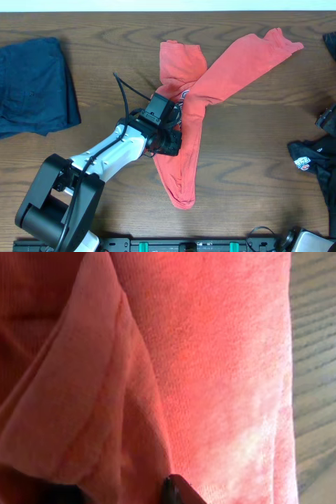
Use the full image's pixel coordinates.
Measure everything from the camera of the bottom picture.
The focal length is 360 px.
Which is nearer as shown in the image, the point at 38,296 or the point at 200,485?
the point at 38,296

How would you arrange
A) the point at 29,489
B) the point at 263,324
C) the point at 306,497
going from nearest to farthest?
the point at 29,489, the point at 263,324, the point at 306,497

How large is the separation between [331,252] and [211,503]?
10.1 cm

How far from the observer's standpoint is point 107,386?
0.08 meters

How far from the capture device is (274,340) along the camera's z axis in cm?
10.6

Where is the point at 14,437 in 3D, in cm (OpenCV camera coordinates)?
(-3.2, 1.2, 7.2)

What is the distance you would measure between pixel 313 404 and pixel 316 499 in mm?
47

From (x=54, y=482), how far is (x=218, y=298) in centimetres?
6.0

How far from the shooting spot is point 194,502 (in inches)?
3.03

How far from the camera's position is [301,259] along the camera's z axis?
0.13 m

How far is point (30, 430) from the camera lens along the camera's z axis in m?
0.07

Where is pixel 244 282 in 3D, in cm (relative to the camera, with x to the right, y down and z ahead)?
(2.0, -2.6, 9.8)

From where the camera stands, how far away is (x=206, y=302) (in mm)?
94

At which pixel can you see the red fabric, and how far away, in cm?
(64, 388), 7.4 cm

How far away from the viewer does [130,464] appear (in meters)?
0.09

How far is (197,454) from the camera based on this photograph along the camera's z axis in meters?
0.10

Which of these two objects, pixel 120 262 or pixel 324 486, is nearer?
pixel 120 262

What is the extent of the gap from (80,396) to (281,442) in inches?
2.87
